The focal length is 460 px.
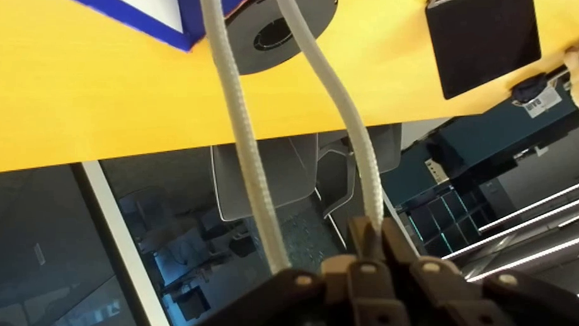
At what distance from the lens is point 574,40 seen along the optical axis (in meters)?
2.205

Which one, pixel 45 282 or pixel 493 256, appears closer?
pixel 45 282

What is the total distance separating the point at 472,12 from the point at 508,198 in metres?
6.079

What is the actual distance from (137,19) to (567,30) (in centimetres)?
213.0

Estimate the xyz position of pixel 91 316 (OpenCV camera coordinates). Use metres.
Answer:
(-1.315, 1.019, 3.030)

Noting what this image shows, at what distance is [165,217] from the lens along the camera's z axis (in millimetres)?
4434

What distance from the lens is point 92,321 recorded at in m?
3.034

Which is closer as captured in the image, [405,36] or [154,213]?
[405,36]

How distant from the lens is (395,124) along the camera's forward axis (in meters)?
2.081

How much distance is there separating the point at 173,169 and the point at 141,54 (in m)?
3.097

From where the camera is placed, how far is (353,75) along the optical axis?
3.919ft

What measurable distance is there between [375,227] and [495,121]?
5064 mm

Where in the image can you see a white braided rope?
(356, 123)

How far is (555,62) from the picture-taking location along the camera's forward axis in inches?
101.72

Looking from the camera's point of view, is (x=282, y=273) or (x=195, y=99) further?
(x=195, y=99)

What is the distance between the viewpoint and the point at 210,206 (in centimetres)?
483.9

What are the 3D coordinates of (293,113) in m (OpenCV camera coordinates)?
(0.010, -0.136, 1.278)

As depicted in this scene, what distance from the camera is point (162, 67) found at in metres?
0.758
